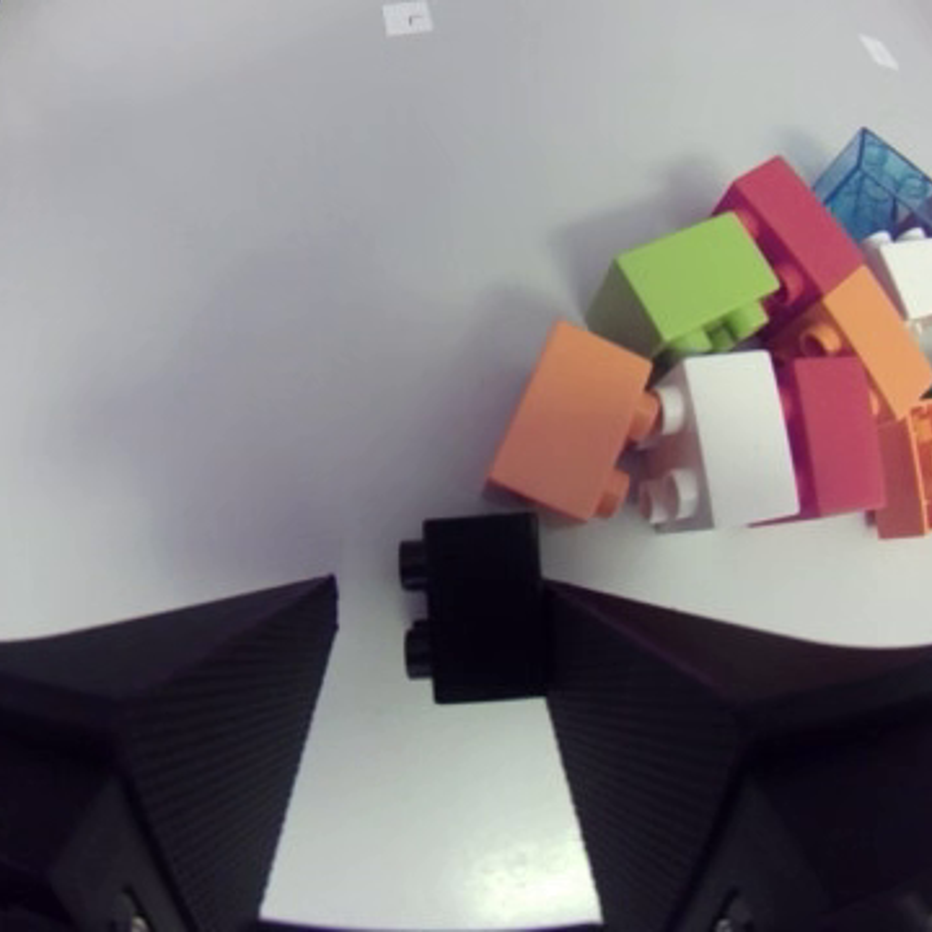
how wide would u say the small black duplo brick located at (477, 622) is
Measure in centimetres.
2.0
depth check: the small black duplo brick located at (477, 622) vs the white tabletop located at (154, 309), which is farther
white tabletop
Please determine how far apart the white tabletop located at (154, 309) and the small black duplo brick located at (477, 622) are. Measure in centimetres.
11.4
